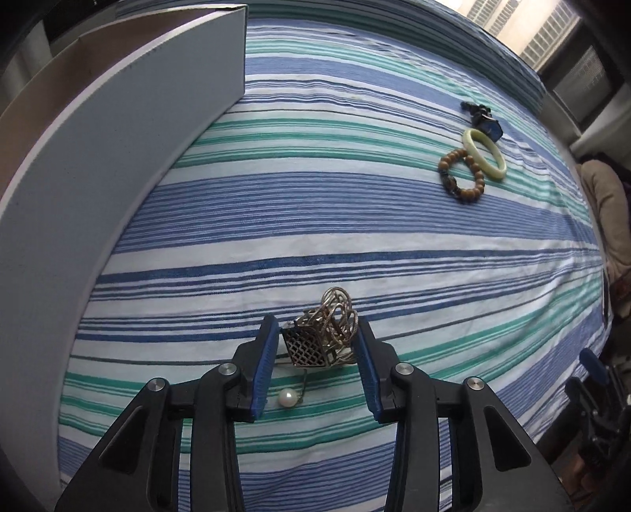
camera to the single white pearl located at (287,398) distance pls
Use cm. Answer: roughly 12.4 centimeters
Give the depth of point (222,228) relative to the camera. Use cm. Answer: roughly 15.1 centimeters
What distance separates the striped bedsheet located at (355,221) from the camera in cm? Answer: roughly 17.0 centimeters
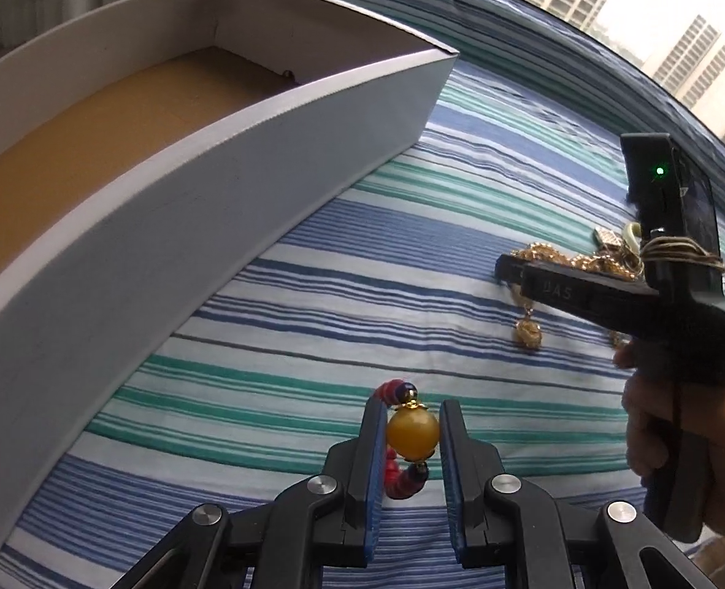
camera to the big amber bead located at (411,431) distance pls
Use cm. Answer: roughly 10.7 centimeters
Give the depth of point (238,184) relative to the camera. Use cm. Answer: roughly 16.4 centimeters
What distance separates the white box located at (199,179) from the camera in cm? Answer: roughly 13.7 centimeters
